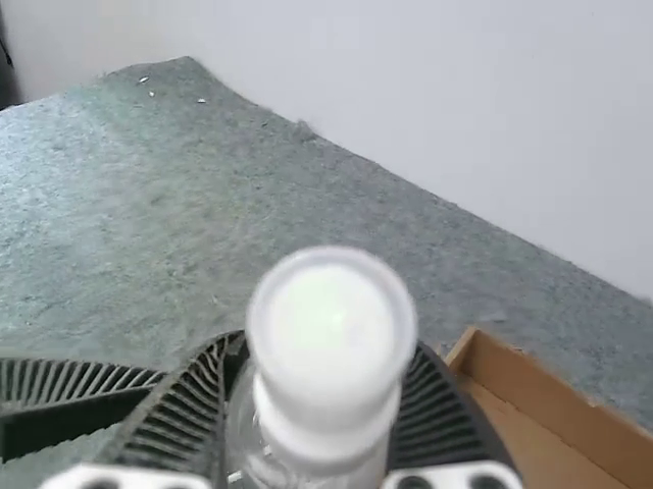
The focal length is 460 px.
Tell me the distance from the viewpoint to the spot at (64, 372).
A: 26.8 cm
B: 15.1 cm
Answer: B
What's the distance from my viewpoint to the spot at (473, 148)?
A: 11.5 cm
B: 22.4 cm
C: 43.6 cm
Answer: C
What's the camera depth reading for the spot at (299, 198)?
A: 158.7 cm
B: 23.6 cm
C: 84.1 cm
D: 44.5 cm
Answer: D
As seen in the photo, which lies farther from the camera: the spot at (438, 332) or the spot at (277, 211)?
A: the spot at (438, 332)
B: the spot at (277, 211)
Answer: B
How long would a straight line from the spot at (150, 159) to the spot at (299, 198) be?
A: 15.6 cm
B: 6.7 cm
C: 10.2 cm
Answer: A
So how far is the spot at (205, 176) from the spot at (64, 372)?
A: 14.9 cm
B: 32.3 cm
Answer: B
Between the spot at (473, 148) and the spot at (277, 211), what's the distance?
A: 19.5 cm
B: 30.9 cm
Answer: A
